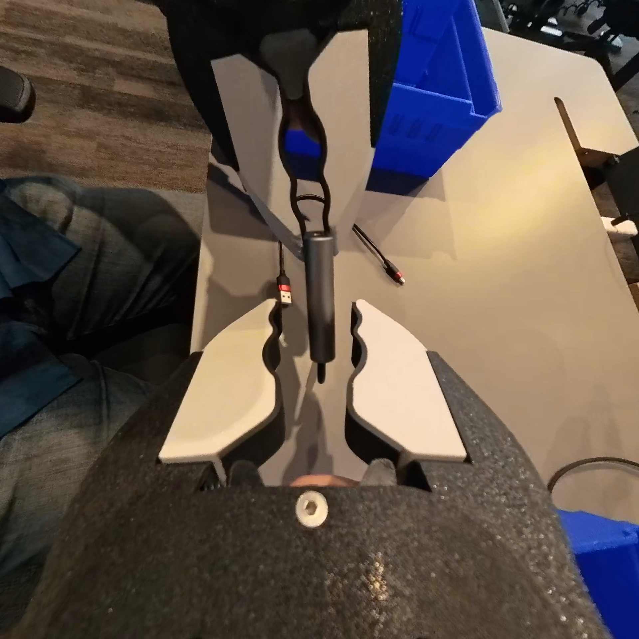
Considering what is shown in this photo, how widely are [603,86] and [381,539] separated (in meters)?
0.92

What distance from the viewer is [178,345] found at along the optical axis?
19.69 inches

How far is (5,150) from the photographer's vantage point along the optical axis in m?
1.03

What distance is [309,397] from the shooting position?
251 mm

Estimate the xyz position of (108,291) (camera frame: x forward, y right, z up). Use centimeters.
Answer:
(39.7, -31.2, 4.2)

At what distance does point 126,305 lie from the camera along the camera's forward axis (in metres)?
0.42

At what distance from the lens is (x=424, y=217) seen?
0.35 m

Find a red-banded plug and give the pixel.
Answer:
(285, 294)

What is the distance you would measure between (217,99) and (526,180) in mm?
480

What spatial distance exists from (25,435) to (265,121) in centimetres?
40.9

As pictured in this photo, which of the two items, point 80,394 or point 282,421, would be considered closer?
point 282,421

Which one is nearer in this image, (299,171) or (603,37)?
(299,171)

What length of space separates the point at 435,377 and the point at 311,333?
5.0 centimetres

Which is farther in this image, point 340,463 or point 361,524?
point 340,463

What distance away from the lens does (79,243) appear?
0.37 m

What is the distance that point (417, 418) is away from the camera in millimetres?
70

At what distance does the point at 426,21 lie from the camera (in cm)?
35.9

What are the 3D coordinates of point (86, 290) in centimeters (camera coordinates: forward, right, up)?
(38.0, -33.1, 4.1)

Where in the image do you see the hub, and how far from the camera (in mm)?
(319, 294), 105 mm
